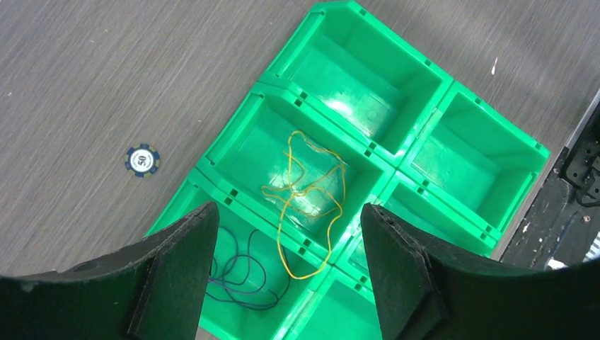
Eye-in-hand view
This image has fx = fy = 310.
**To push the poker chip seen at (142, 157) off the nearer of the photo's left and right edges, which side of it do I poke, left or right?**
Right.

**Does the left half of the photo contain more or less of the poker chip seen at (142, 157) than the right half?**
More.

